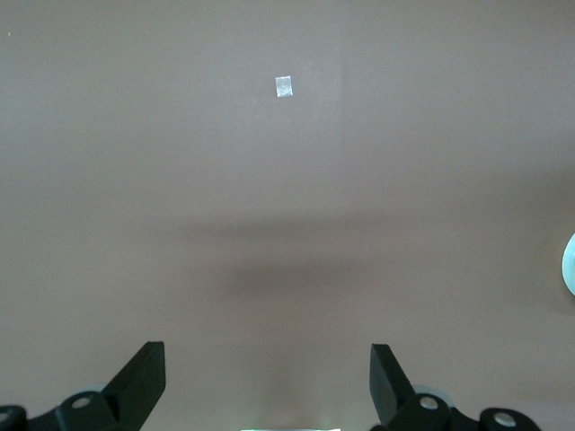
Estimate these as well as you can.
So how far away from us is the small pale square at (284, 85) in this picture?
54.4 centimeters

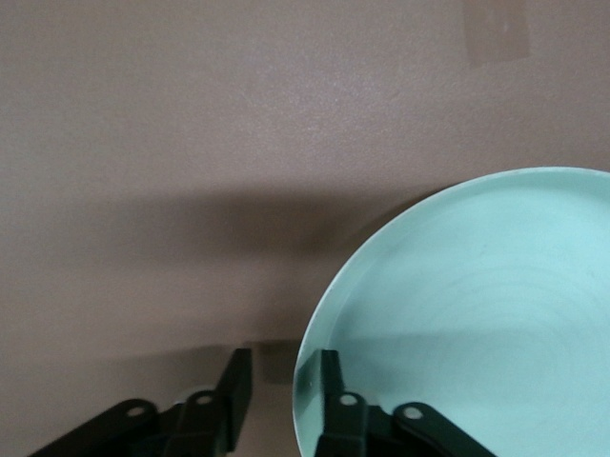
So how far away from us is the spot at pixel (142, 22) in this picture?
13.6 centimeters

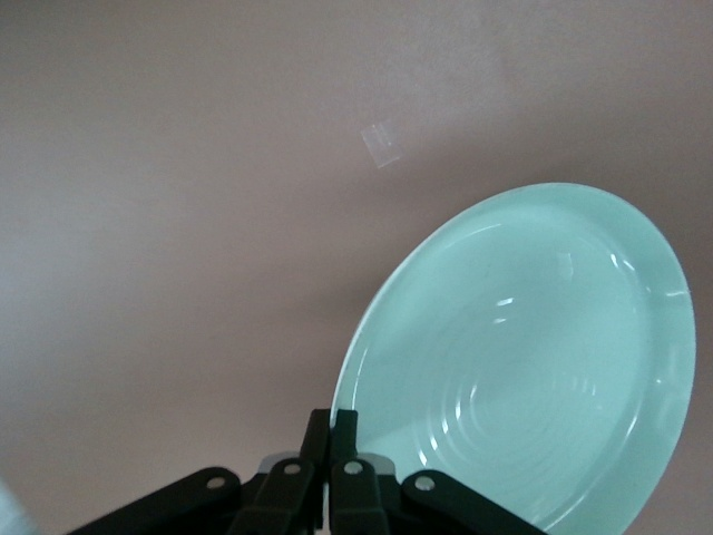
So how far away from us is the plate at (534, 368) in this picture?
19.5 centimeters

